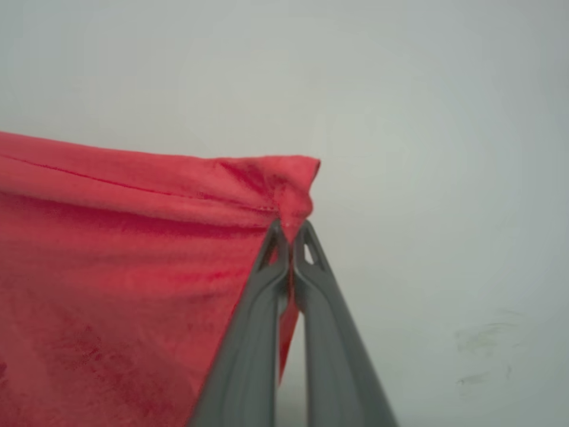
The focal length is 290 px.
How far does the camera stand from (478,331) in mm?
435

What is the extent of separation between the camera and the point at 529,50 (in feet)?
1.148

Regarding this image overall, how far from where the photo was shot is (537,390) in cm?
48.5

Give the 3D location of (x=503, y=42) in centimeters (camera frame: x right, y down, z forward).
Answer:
(27.9, -21.8, 35.2)

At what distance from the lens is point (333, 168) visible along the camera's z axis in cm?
35.1

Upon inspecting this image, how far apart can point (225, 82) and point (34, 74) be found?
0.227 meters

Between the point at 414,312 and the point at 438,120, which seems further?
the point at 414,312

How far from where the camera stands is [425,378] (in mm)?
479

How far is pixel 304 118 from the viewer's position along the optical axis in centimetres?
33.6

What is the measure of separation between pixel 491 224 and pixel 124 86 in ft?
1.615

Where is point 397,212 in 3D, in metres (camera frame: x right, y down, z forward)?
(0.144, -0.002, 0.367)

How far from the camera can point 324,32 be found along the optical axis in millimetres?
365

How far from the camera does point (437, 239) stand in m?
0.379

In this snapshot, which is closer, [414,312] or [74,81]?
[74,81]

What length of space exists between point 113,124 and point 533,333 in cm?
66.6

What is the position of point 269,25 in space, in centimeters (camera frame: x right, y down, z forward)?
(-2.0, -24.6, 37.0)

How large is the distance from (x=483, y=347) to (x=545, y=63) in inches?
16.43

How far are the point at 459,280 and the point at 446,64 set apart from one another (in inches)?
11.42

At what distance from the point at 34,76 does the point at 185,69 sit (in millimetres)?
176

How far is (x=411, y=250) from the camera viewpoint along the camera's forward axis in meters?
0.387

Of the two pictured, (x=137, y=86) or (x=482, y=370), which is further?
(x=482, y=370)
